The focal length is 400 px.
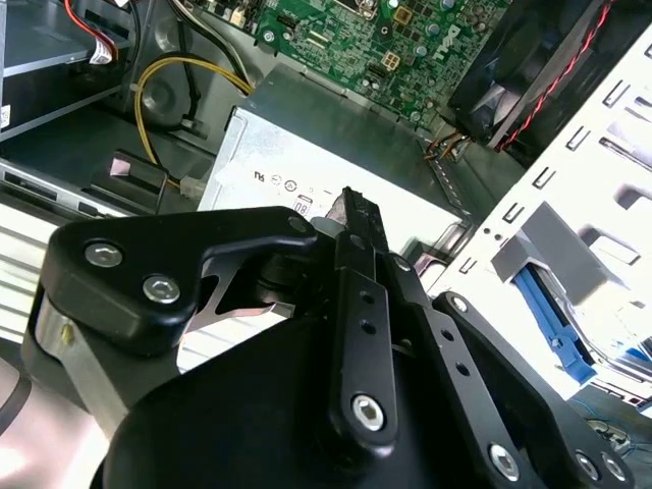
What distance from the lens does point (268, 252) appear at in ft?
0.338

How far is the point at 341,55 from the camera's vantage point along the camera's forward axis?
0.309 meters

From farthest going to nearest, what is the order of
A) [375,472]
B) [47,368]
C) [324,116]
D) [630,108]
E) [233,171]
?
[630,108]
[324,116]
[233,171]
[47,368]
[375,472]

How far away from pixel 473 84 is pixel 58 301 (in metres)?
0.256

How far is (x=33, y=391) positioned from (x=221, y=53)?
372 mm

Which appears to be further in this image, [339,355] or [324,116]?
[324,116]

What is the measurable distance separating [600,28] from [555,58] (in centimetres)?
1.9

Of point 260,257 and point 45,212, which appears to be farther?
point 45,212

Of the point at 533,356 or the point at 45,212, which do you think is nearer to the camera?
the point at 45,212

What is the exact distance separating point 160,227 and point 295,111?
0.541 feet

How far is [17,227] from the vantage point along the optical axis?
223mm

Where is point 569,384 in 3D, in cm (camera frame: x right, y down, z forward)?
(32.0, 18.6, 52.1)

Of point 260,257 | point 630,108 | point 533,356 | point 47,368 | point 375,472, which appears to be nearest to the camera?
point 375,472

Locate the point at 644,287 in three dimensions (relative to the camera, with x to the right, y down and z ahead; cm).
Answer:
(34.8, 5.0, 43.4)

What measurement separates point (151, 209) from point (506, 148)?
19.5cm

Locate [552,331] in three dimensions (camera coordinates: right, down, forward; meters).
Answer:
(0.180, 0.071, 0.316)

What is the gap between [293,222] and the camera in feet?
0.368

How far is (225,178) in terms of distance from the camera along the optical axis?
0.215 m

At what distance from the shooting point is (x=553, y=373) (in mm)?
510

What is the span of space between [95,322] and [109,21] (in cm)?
32.1

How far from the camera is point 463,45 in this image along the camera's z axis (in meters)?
0.301

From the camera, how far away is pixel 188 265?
0.268 feet

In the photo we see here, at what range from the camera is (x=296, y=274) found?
4.40 inches
